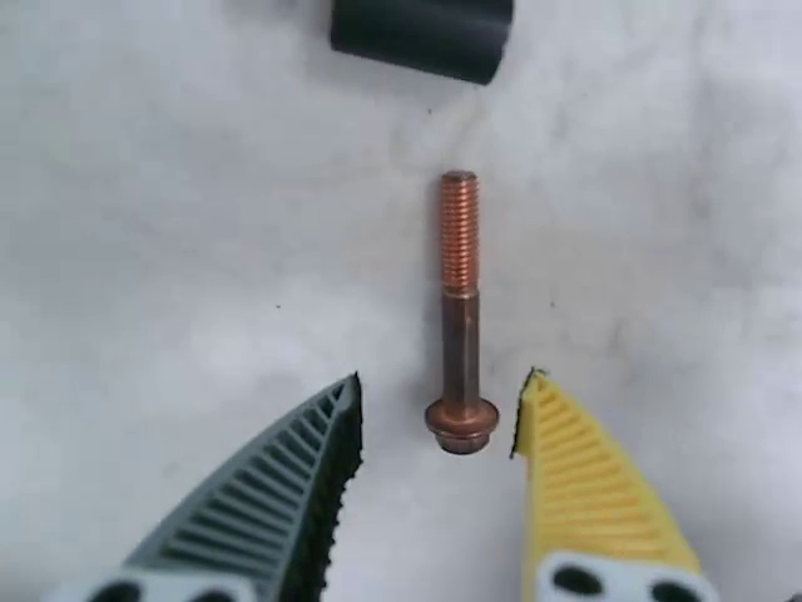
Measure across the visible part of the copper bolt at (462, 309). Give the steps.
True size ~ 7.8 cm
Opposite edges: (462, 172), (462, 453)
Size in pixels = 453 - 172 = 281 px
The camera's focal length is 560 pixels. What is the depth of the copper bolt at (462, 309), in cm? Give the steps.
Depth = focal length * true size / size in pixels = 560 * 7.8 / 281 = 15.5 cm
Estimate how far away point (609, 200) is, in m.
0.15
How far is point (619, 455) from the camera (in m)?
0.10
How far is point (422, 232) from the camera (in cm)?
15.0
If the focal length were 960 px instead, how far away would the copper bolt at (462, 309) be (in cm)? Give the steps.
Depth = focal length * true size / size in pixels = 960 * 7.8 / 281 = 26.6 cm
